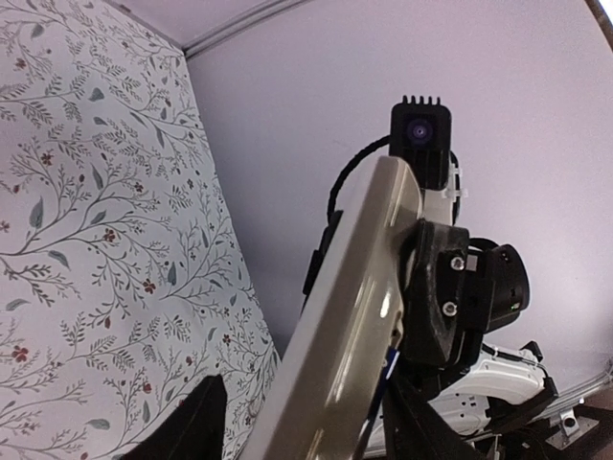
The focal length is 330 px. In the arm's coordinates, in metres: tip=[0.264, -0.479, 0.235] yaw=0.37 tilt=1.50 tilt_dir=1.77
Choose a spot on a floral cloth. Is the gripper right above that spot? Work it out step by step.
Floral cloth: at (128, 302)
Where the gripper would land: (6, 397)
Offset right in the picture ≈ 0.065 m
Offset up in the picture ≈ 0.157 m
Picture right, in the arm's axes = (cos(yaw), sin(yaw)) = (cos(0.37), sin(0.37)) = (0.932, 0.362)
Picture up, in the arm's axes = (-sin(yaw), cos(yaw)) = (-0.362, 0.932)
Move = offset right × picture right + offset up × picture up = 0.065 × (0.932, 0.362) + 0.157 × (-0.362, 0.932) = (0.004, 0.170) m
Goal = tip + move = (0.264, -0.479) + (0.004, 0.170) = (0.268, -0.309) m
Length of the move = √(0.004² + 0.170²) = 0.170 m
Lined up (within 0.02 m)? 0.170 ≥ 0.02, so no
